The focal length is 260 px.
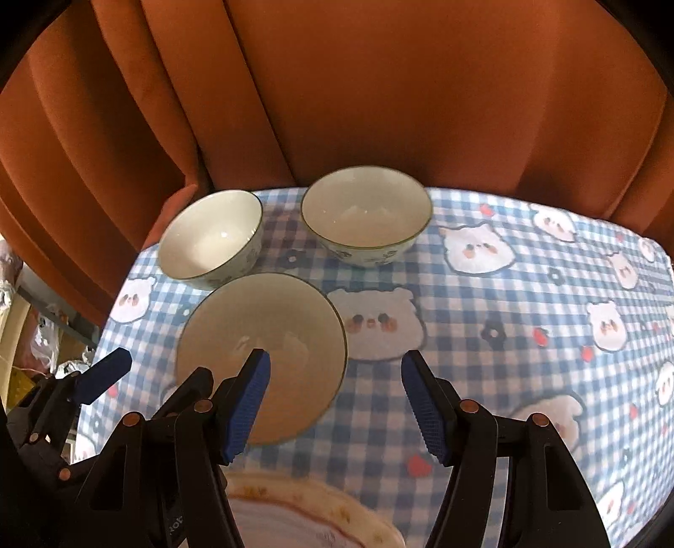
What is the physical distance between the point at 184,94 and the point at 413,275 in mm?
343

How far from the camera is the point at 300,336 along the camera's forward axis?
0.20 meters

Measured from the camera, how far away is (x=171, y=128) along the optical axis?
0.752ft

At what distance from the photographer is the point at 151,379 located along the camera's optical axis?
0.23m

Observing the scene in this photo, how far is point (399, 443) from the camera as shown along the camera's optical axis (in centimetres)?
18.2

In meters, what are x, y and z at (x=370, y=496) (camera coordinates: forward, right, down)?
(0.160, 0.029, 0.168)

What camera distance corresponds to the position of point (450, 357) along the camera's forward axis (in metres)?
0.22

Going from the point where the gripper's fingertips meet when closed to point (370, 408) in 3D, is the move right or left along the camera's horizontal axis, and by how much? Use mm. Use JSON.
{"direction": "right", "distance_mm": 29}

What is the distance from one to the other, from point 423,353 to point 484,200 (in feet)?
0.82

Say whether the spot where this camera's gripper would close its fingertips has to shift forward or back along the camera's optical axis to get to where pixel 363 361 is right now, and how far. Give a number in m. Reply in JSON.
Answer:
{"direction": "forward", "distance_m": 0.096}

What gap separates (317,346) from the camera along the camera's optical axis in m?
0.18

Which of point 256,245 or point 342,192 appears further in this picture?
point 342,192

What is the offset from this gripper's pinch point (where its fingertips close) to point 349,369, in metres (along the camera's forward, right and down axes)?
(0.093, 0.011, 0.034)

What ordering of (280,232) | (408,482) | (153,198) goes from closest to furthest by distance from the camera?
(408,482)
(280,232)
(153,198)

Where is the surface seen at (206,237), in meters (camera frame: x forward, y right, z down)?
(0.282, -0.156, -0.063)

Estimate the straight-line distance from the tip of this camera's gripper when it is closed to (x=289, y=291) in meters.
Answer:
0.08

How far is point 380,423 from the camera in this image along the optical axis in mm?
194

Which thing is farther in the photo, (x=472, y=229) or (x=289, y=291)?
(x=472, y=229)

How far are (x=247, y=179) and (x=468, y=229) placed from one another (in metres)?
0.32

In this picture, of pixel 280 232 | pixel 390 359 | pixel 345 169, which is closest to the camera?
pixel 390 359

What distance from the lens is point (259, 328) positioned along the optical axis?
0.673ft

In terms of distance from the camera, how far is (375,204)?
0.902ft

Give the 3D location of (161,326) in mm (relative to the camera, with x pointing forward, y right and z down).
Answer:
(263, -211, 46)

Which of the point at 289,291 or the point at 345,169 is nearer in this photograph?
the point at 289,291

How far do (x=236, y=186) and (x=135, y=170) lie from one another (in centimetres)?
19.6

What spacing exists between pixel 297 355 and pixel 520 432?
166 millimetres

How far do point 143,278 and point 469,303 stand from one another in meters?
0.43
